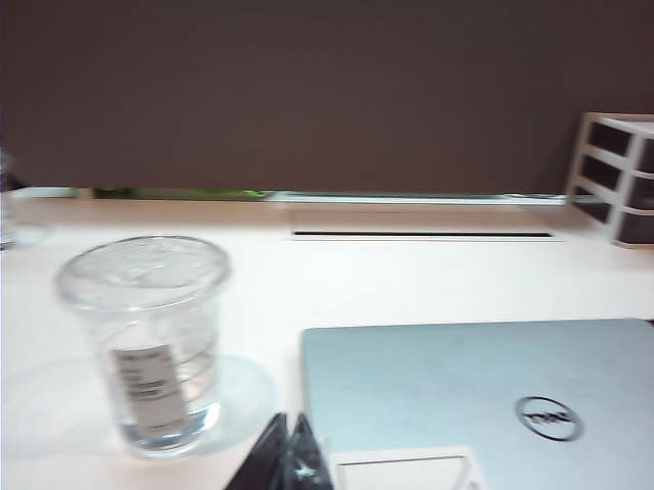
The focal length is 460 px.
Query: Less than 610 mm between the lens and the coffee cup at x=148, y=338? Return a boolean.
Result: true
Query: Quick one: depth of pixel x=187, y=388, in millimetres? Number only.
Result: 276
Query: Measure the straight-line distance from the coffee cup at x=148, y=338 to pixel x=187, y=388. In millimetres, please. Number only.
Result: 46
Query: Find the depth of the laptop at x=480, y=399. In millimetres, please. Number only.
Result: 327
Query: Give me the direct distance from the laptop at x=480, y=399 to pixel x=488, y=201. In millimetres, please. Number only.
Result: 529
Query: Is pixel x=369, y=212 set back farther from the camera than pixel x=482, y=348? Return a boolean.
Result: true
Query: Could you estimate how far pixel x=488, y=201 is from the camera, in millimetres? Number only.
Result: 795
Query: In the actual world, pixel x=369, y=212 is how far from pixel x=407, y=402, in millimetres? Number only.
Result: 431
